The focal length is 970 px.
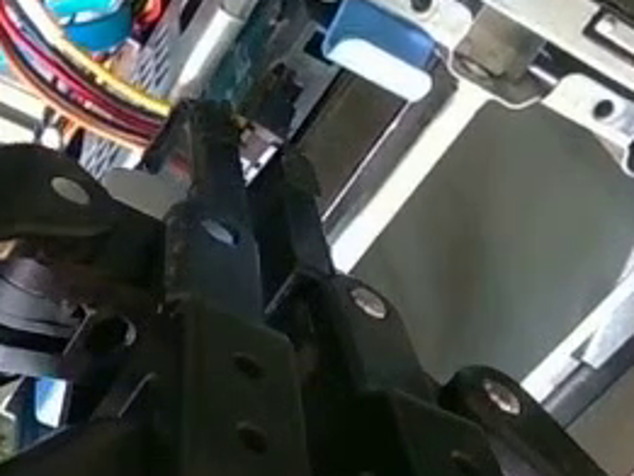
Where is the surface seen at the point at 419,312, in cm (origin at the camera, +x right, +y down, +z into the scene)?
(2.6, 2.0, 26.5)

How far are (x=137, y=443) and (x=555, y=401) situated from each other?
0.372ft

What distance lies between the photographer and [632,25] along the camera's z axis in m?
0.14

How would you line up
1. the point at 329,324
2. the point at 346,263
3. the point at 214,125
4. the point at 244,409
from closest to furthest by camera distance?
the point at 244,409
the point at 329,324
the point at 214,125
the point at 346,263

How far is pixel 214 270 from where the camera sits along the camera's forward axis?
113mm

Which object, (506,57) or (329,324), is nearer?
(329,324)

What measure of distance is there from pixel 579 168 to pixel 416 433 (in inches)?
5.27

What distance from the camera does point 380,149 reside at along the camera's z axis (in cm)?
16.6

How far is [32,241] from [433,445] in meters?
0.05

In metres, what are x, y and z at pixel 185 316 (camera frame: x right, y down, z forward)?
(-0.013, 0.008, 0.094)

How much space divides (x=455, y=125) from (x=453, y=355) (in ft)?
0.31

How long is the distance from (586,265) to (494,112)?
0.08 metres

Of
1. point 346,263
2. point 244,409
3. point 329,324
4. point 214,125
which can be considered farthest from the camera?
point 346,263

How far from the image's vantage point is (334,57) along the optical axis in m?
0.15

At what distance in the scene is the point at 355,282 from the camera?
5.26 inches

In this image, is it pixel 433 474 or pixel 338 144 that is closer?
pixel 433 474

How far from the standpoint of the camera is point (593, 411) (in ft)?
0.58

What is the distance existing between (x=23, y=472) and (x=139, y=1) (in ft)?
0.50

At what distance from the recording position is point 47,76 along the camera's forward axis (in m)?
0.15

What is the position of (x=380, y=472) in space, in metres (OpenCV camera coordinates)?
(0.006, 0.023, 0.099)

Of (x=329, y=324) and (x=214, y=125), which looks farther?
(x=214, y=125)

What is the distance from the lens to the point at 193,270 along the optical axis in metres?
0.11

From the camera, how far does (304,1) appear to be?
0.15 m
